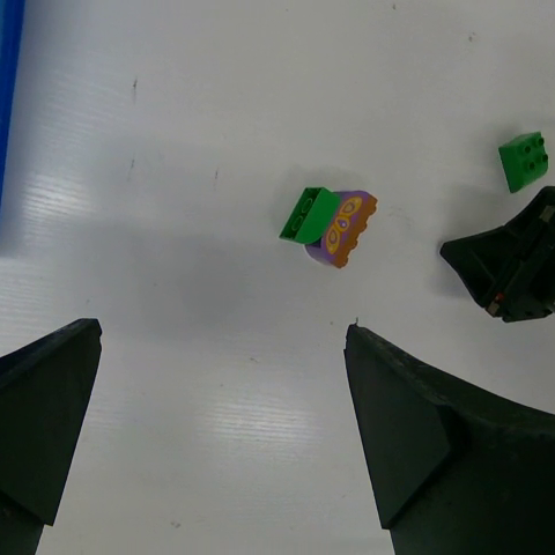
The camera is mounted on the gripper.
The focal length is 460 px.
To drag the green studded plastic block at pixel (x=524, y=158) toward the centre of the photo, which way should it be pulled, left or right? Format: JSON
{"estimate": "left"}

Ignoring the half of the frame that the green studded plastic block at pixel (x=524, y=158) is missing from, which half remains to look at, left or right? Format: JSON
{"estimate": "right"}

